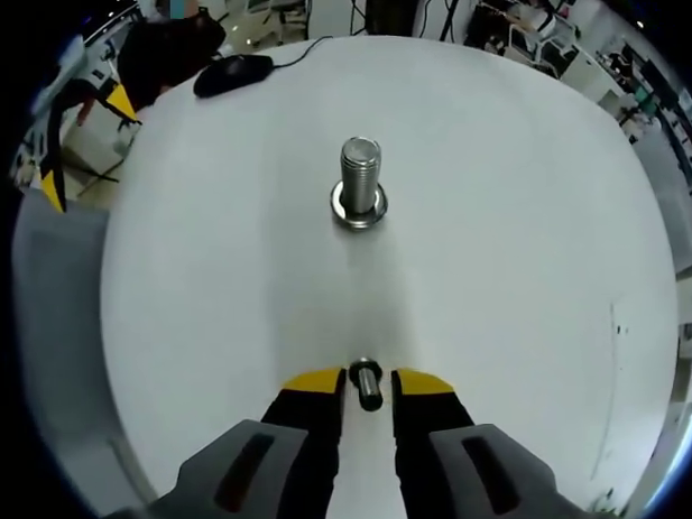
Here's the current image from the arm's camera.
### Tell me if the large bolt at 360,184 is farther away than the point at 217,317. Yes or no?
no

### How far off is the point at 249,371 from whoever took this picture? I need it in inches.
about 5.5 inches

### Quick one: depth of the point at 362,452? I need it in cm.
about 12.4 centimeters

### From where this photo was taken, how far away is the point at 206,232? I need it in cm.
about 16.5 centimeters

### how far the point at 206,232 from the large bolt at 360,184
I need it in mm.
about 129 millimeters

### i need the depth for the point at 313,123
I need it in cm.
about 18.8 centimeters

